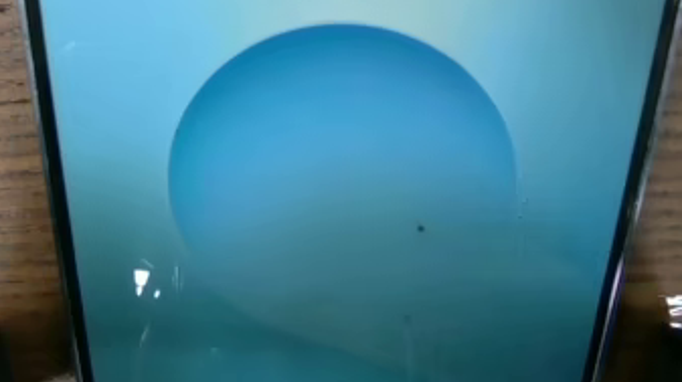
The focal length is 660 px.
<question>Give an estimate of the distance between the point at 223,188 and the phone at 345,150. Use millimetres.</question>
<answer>approx. 16 mm</answer>
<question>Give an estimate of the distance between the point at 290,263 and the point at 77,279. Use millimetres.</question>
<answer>approx. 29 mm</answer>
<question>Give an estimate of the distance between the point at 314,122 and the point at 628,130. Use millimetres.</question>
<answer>approx. 38 mm</answer>
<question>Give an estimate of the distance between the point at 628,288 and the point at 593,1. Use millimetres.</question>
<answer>approx. 45 mm</answer>
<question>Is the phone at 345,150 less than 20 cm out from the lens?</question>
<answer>yes</answer>
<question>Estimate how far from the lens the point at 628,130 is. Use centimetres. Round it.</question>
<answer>approx. 8 cm</answer>
